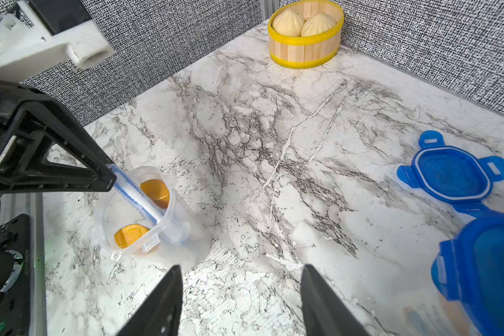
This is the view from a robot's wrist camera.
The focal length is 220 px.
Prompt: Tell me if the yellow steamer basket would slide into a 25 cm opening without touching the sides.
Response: Yes.

